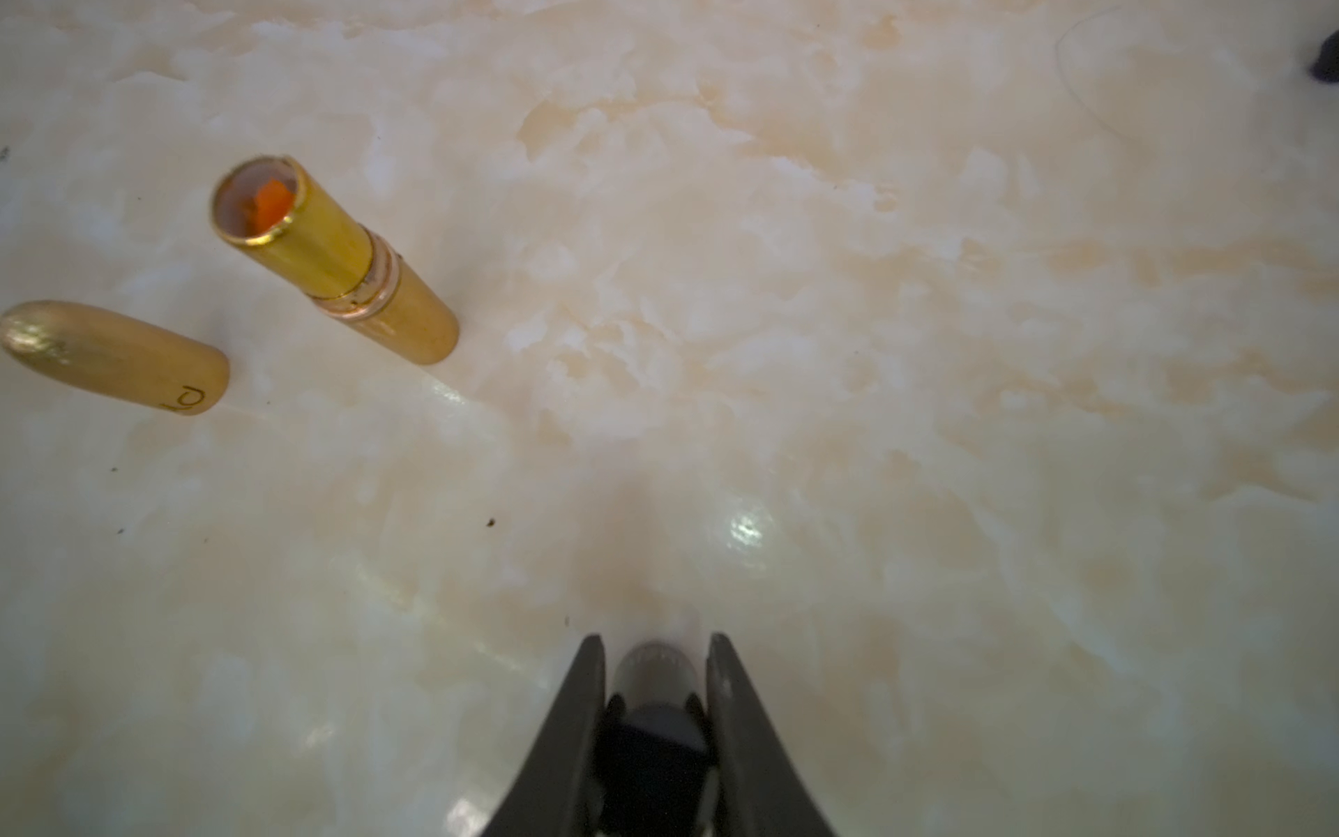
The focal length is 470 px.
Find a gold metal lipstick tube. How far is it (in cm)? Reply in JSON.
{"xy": [276, 216], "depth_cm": 7.9}
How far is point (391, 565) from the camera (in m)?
0.120
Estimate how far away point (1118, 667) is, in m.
0.111
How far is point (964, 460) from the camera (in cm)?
12.2
